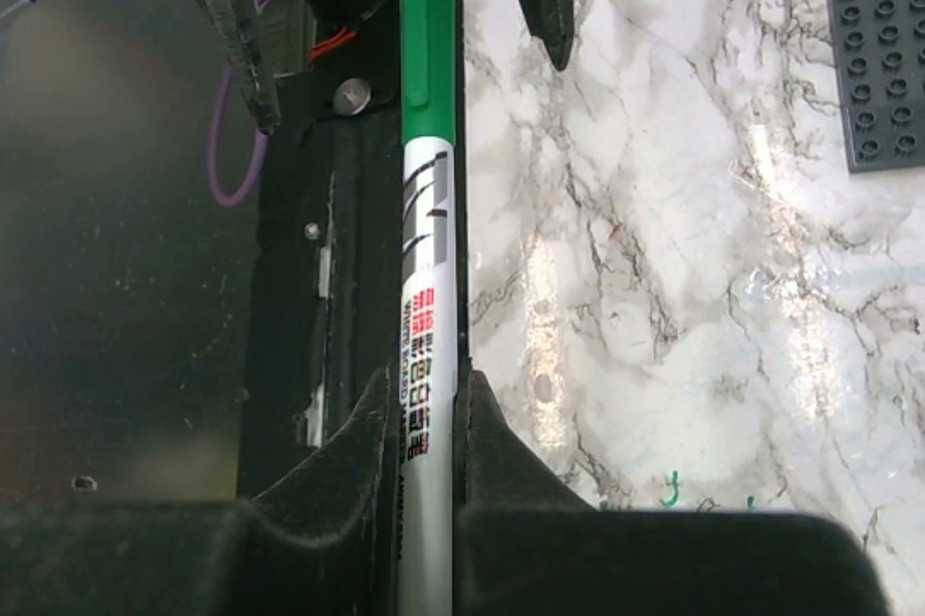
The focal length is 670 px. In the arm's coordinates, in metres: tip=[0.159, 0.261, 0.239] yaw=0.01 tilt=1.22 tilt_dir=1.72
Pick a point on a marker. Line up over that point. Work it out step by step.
Marker: at (429, 301)
Going straight down, the gripper lands at: (603, 464)
Gap right in the image ≈ 0.010 m, after correcting for the viewing angle (in raw pixels, the point is left of the landing spot)
Gap up in the image ≈ 0.009 m
Image right, in the arm's axes = (cos(yaw), sin(yaw)) = (cos(0.01), sin(0.01)) = (1.000, 0.010)
Image up, in the arm's axes = (-sin(yaw), cos(yaw)) = (-0.010, 1.000)
Move = gap right × image right + gap up × image up = 0.010 × (1.000, 0.010) + 0.009 × (-0.010, 1.000) = (0.010, 0.009) m
Target = tip + move = (0.159, 0.261) + (0.010, 0.009) = (0.169, 0.270) m
Length of the move = √(0.010² + 0.009²) = 0.013 m
Lined up before the move (within 0.02 m)? 0.013 < 0.02, so yes
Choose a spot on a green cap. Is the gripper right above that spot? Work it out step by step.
Green cap: at (429, 2)
Going straight down, the gripper lands at: (603, 464)
Gap right in the image ≈ 0.011 m, after correcting for the viewing angle (in raw pixels, the point is left of the landing spot)
Gap up in the image ≈ 0.074 m
Image right, in the arm's axes = (cos(yaw), sin(yaw)) = (cos(0.01), sin(0.01)) = (1.000, 0.010)
Image up, in the arm's axes = (-sin(yaw), cos(yaw)) = (-0.010, 1.000)
Move = gap right × image right + gap up × image up = 0.011 × (1.000, 0.010) + 0.074 × (-0.010, 1.000) = (0.010, 0.074) m
Target = tip + move = (0.159, 0.261) + (0.010, 0.074) = (0.169, 0.335) m
Length of the move = √(0.010² + 0.074²) = 0.075 m
Lined up (within 0.02 m)? 0.075 ≥ 0.02, so no
